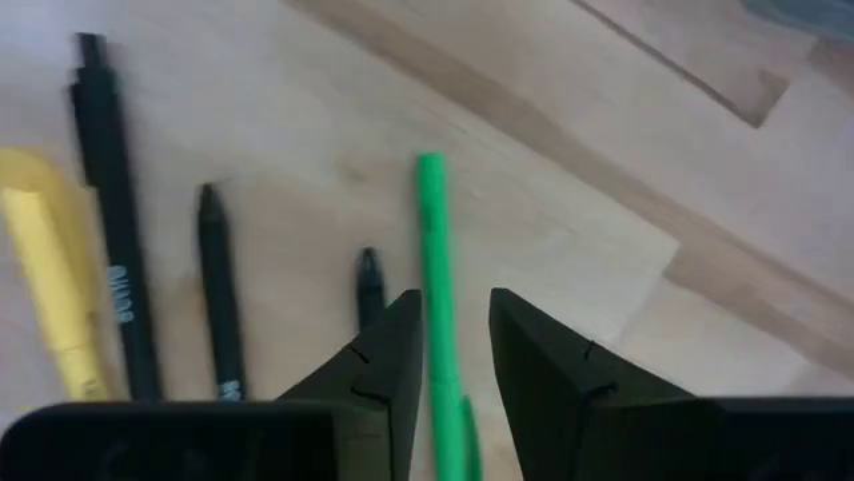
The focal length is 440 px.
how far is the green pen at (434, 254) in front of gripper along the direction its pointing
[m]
About 0.036 m along the axis.

